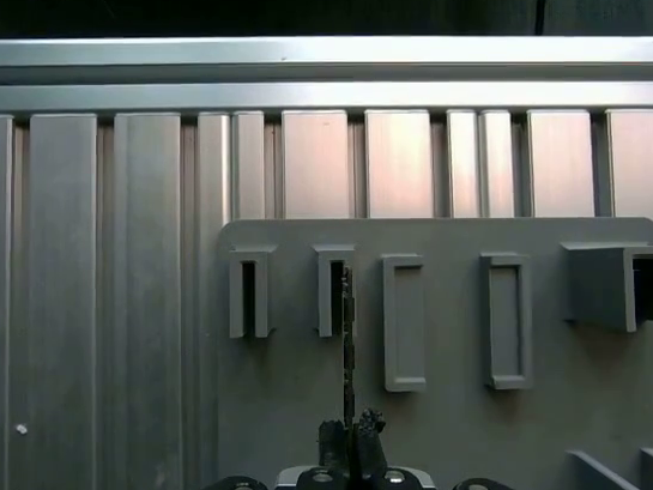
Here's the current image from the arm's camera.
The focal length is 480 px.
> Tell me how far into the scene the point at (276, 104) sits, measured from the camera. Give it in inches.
Around 8.8 in.
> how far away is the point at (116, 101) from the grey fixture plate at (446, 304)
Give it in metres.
I'd say 0.182 m.
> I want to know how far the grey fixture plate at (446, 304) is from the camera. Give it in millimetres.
Roughly 219 mm.
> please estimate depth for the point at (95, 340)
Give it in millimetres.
The camera is 216 mm from the point at (95, 340).
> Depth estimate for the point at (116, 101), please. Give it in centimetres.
Roughly 22.1 cm.
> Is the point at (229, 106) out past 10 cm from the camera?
Yes.
